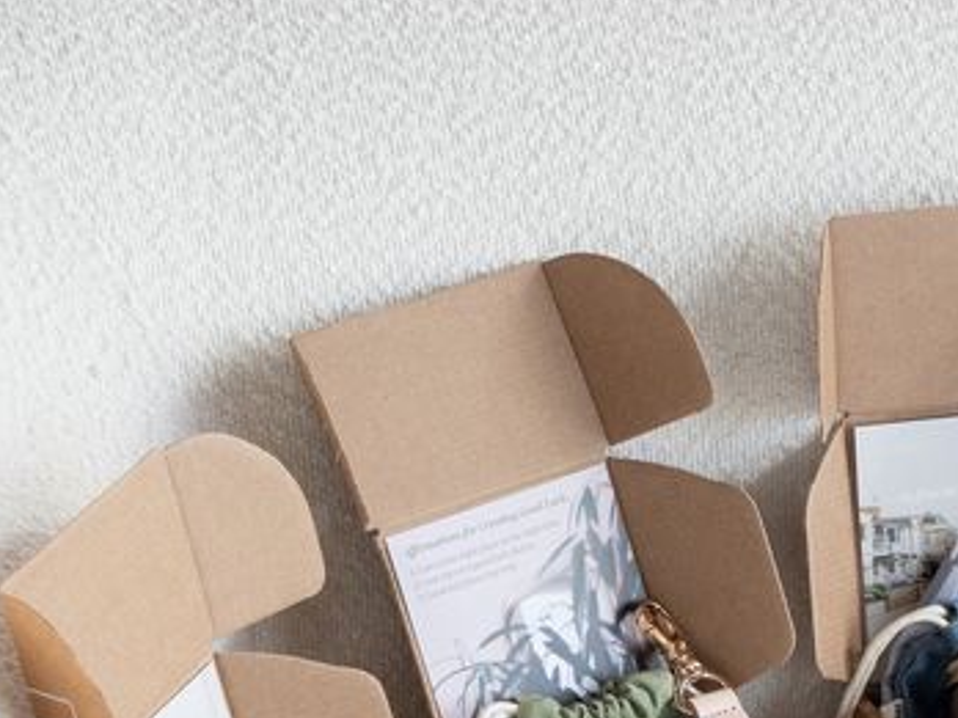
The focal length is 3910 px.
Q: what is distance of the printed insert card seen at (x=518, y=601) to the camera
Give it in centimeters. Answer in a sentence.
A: The estimated depth of the printed insert card seen at (x=518, y=601) from the camera is 152 centimetres.
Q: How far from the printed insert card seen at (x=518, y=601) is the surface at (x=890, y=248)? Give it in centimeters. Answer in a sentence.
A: In the real scene, the surface at (x=890, y=248) and the printed insert card seen at (x=518, y=601) are separated by 20 centimetres, point to point.
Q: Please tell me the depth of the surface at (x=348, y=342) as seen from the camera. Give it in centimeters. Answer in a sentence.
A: From the lens, the surface at (x=348, y=342) is about 148 centimetres away.
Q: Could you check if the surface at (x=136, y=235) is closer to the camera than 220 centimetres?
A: Yes
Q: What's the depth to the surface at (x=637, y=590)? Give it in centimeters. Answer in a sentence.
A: Looking through the camera, the surface at (x=637, y=590) is about 156 centimetres away.
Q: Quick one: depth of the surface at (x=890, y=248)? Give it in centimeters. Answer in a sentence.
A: From the lens, the surface at (x=890, y=248) is about 155 centimetres away.
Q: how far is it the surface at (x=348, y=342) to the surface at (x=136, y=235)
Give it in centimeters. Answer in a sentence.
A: The 3D distance between the surface at (x=348, y=342) and the surface at (x=136, y=235) comes to 9 centimetres.
